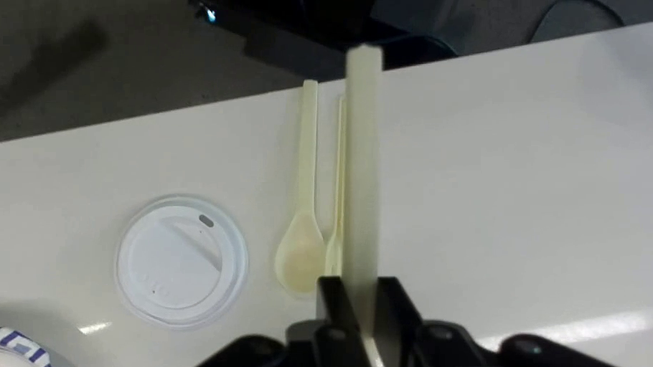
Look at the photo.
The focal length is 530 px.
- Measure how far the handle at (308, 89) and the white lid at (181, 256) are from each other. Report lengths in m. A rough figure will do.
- Approx. 0.14 m.
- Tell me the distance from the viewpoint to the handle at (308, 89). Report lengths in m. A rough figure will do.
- Approx. 0.36 m.
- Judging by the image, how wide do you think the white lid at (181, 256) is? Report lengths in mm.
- Approx. 86 mm.
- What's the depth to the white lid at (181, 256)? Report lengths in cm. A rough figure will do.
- Approx. 35 cm.
